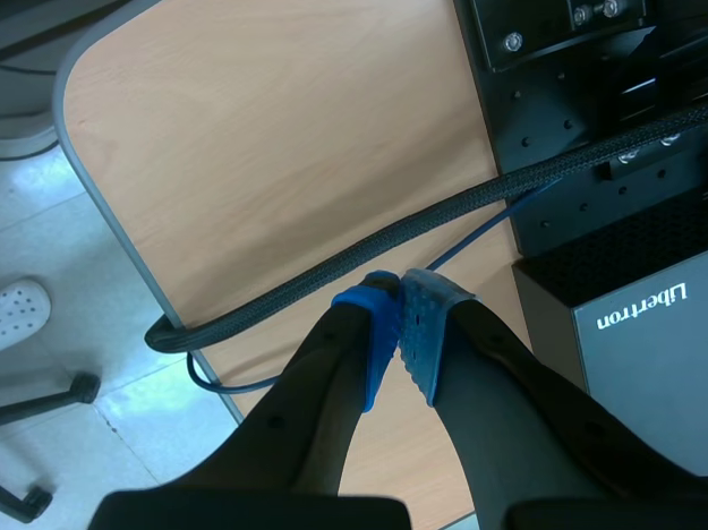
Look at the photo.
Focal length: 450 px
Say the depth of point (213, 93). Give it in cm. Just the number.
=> 26.2
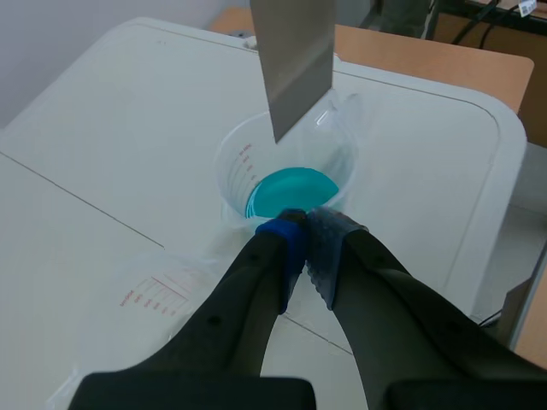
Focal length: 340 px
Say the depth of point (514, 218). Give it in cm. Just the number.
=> 95.1
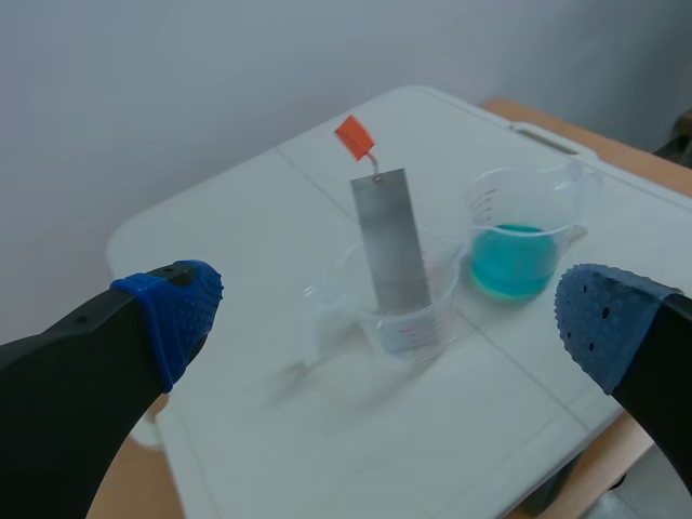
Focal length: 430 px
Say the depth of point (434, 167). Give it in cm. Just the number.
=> 55.3
